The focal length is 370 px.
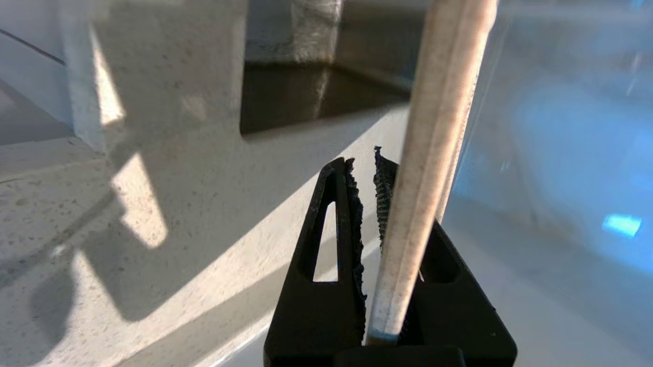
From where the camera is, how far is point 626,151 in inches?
22.16

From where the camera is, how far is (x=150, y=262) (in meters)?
0.27

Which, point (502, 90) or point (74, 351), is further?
point (502, 90)

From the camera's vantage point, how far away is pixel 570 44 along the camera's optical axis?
1.774 ft

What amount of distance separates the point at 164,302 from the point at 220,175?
0.11m

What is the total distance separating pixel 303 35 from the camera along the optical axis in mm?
596

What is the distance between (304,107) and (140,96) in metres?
0.25

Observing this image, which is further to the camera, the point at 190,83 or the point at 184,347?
the point at 184,347

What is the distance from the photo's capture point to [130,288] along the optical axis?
263 mm

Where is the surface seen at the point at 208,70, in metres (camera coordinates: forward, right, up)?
(0.240, -0.077, 0.074)

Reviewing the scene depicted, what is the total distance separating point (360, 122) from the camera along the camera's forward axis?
42.6cm

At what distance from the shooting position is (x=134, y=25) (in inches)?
7.62

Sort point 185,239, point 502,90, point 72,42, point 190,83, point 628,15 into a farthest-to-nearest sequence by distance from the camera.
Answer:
point 502,90 → point 628,15 → point 185,239 → point 190,83 → point 72,42

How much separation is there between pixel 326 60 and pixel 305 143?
362 mm

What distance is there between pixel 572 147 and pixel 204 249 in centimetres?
60.3

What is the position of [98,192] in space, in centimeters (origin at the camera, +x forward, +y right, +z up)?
(21.8, -13.6, -0.6)

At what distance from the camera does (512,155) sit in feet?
2.17

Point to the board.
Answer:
(430,164)
